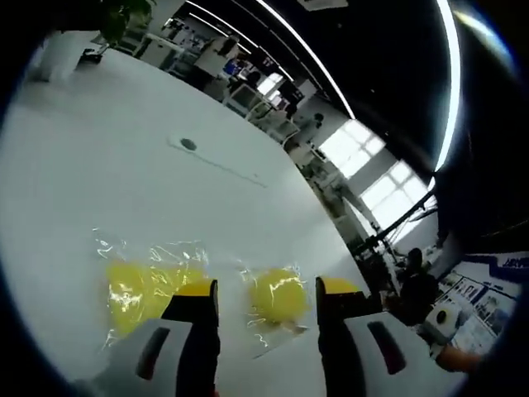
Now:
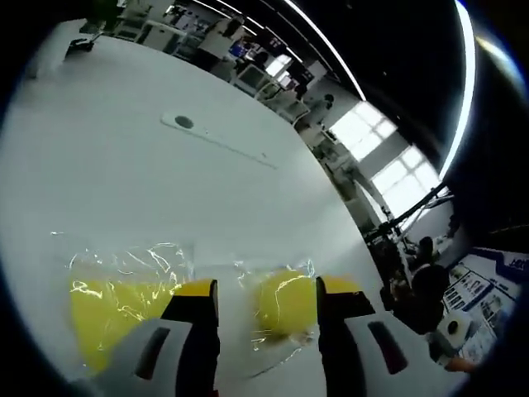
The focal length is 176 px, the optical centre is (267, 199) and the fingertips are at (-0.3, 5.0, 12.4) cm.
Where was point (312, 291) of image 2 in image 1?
[303, 290]
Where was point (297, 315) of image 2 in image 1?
[289, 309]
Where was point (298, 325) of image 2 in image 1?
[290, 316]
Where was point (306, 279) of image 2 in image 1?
[296, 280]
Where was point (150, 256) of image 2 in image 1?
[174, 251]
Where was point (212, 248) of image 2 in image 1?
[221, 248]
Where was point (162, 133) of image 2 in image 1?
[168, 152]
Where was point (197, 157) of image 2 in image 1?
[200, 176]
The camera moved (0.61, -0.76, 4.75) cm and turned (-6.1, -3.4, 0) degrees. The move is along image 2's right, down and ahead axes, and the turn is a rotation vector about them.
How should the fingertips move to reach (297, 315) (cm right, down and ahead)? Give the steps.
In image 1: (289, 309)
Lens distortion: too large to triangulate
Depth by eye ≈ 15.4 cm
Right of the camera ≈ 3.1 cm
Down from the camera ≈ 12.3 cm
Offset = (right, down, depth) - fingertips = (3.1, 12.3, 15.4) - (-0.3, 5.0, 12.4) = (3.4, 7.3, 3.0) cm
Between the fingers? no
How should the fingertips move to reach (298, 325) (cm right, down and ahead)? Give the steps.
In image 1: (290, 316)
Lens distortion: too large to triangulate
Depth by eye ≈ 14.9 cm
Right of the camera ≈ 3.3 cm
Down from the camera ≈ 13.4 cm
Offset = (right, down, depth) - fingertips = (3.3, 13.4, 14.9) - (-0.3, 5.0, 12.4) = (3.6, 8.4, 2.5) cm
Between the fingers? no
